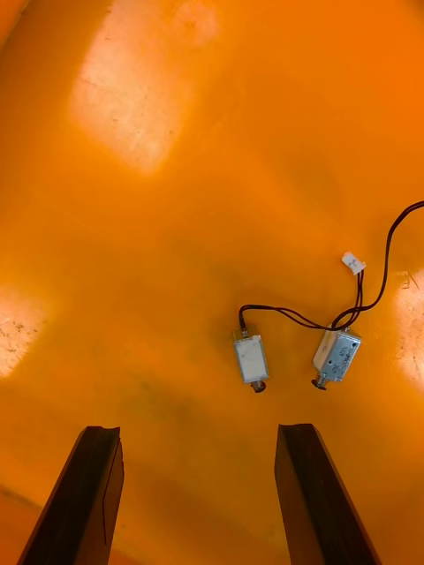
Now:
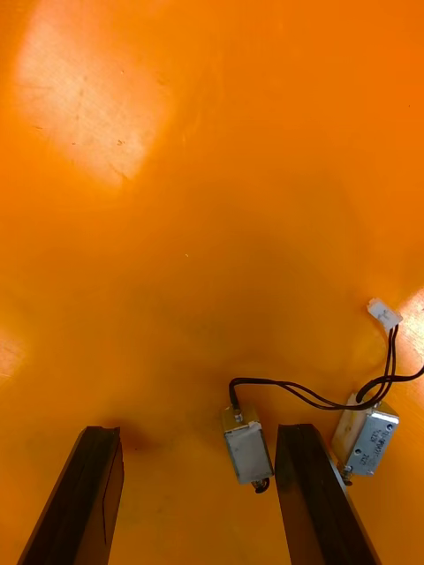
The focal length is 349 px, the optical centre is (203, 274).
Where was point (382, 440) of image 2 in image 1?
[348, 355]
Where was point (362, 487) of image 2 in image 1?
[336, 398]
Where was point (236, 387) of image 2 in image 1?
[244, 312]
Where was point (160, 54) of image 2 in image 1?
[201, 71]
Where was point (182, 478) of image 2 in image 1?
[201, 384]
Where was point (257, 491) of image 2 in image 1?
[256, 391]
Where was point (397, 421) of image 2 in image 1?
[359, 341]
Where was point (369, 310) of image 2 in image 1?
[343, 259]
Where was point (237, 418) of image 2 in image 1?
[244, 333]
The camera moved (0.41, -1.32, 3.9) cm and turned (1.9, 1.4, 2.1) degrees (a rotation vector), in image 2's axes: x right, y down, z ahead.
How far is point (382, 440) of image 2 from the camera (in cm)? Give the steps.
Match in image 1: (348, 355)
Lens distortion: small
With the camera's turn undone = (348, 355) rotated by (-1.9, -1.4, -2.1) degrees = (342, 361)
Disparity in y = 361 − 440 = -79 px
Pixels from centre = 361 − 274 = 87 px
Depth = (focal length × move down − pixels from centre × move ahead) / disparity = (349 × (-1.32) − 87 × 3.9) / (-79) = (-460.68 − 339.3) / (-79) = -799.98 / (-79) = 10.1 cm
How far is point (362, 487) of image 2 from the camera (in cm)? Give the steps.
Match in image 1: (336, 398)
Lens distortion: too large to triangulate
Depth ≈ 11.7 cm
